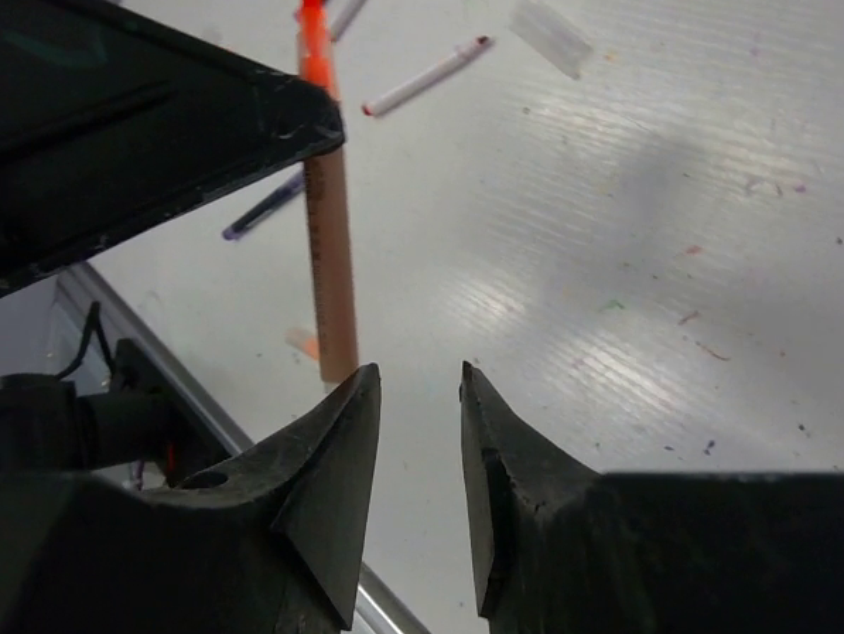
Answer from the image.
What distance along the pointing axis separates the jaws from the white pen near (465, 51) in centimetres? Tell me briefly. 20.3cm more.
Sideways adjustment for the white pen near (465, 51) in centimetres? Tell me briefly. Looks like 1.8cm to the right.
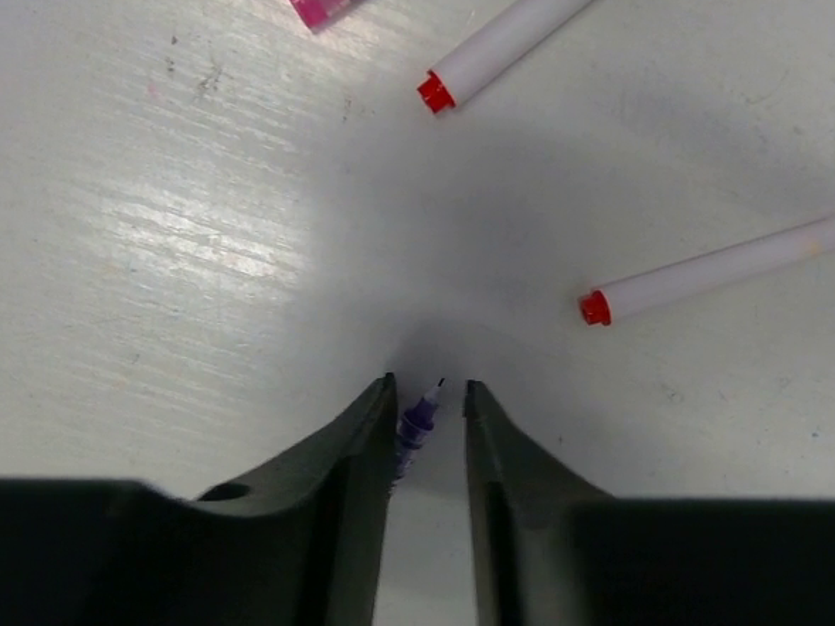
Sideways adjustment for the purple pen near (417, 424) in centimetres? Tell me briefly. Looks like 0.3cm to the left.
